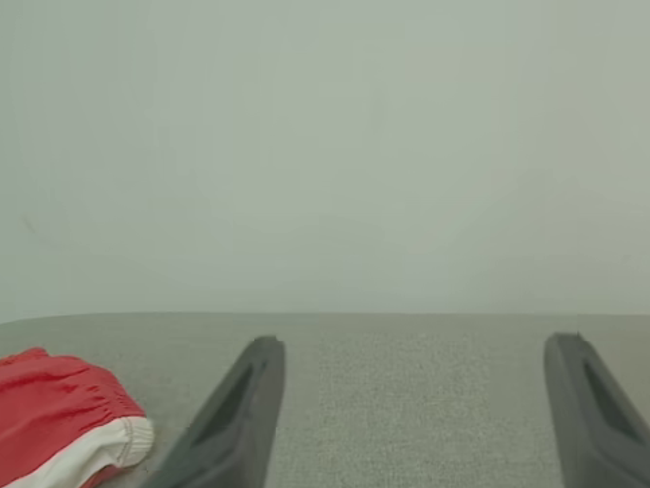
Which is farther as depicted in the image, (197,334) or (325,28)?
(325,28)

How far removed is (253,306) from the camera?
657mm

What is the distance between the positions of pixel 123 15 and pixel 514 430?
1.533ft

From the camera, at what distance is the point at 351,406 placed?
35.8cm

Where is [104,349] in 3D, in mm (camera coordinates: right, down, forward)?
(-147, 72, 450)

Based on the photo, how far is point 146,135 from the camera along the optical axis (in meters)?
0.61

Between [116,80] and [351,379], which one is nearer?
[351,379]

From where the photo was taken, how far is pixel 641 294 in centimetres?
63.3

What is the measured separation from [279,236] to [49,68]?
9.34 inches

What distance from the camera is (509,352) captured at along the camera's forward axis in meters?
0.41

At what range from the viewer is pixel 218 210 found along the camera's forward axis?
632mm

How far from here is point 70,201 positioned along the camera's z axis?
63.6 cm

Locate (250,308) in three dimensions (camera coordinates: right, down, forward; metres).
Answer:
(-0.072, 0.064, 0.658)

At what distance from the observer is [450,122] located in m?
0.60

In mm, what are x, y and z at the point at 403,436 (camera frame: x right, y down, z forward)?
(40, 99, 327)

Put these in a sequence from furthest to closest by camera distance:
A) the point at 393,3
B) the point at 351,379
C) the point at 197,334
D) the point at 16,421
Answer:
1. the point at 393,3
2. the point at 197,334
3. the point at 351,379
4. the point at 16,421

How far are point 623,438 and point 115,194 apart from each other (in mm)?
602

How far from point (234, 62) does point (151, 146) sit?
0.346 feet

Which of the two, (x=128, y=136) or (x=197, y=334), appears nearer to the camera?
(x=197, y=334)

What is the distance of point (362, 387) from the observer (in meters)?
0.38

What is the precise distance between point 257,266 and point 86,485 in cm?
36.0

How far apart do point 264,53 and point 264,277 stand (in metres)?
0.20

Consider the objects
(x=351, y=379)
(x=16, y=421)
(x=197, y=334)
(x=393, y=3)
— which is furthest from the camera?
(x=393, y=3)
